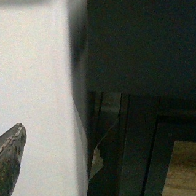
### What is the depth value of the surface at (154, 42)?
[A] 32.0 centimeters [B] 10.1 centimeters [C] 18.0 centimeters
[C] 18.0 centimeters

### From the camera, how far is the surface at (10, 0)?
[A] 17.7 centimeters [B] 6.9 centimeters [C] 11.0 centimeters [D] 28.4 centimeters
[A] 17.7 centimeters

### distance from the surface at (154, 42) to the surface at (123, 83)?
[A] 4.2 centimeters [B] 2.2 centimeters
[A] 4.2 centimeters

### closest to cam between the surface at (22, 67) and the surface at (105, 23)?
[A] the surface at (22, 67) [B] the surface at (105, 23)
[B] the surface at (105, 23)

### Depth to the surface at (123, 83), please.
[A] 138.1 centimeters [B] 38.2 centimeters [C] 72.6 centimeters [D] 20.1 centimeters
[D] 20.1 centimeters

